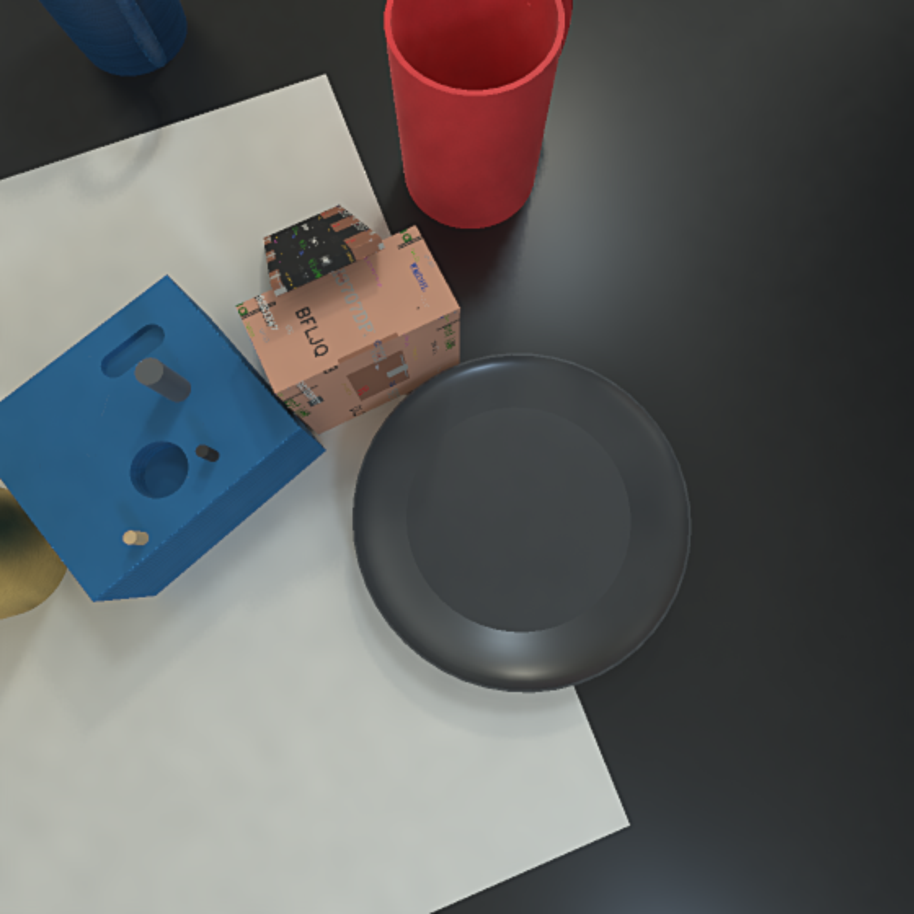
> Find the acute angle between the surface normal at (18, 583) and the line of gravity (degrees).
approximately 85 degrees
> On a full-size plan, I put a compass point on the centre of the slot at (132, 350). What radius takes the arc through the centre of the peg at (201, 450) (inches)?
approximately 3 inches
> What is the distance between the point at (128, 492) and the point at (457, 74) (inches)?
approximately 12 inches
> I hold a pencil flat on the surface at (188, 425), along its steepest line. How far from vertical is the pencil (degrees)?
approximately 90 degrees
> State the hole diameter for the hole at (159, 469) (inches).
approximately 1 inch
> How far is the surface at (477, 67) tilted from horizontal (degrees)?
approximately 90 degrees
